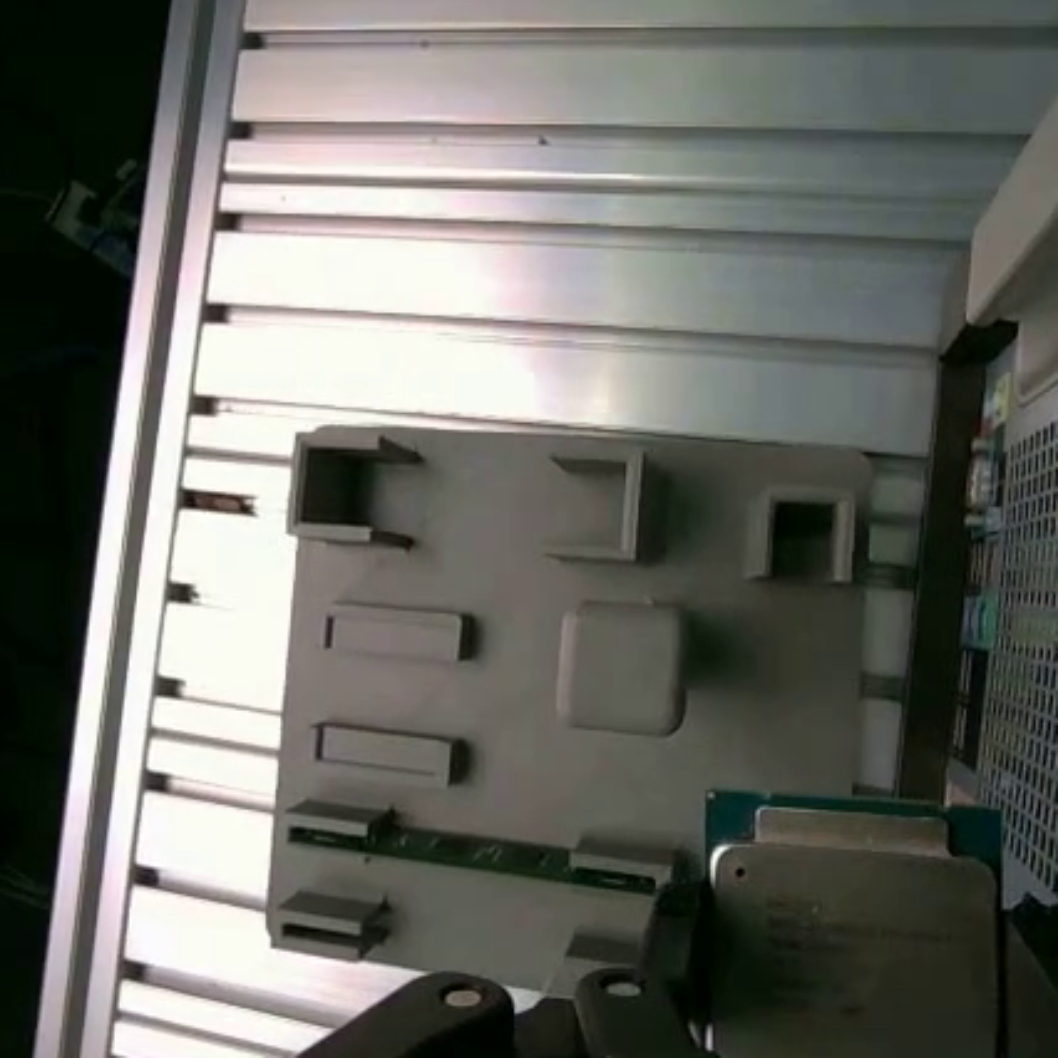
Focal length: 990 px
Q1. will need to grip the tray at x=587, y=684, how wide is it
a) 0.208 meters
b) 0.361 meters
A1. a) 0.208 meters

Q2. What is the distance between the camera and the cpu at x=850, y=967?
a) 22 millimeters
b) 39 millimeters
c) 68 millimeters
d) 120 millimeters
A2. d) 120 millimeters

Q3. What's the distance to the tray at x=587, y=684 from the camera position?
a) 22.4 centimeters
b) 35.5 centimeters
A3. a) 22.4 centimeters

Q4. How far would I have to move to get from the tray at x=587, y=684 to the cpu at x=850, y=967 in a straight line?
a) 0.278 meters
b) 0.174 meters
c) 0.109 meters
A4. c) 0.109 meters

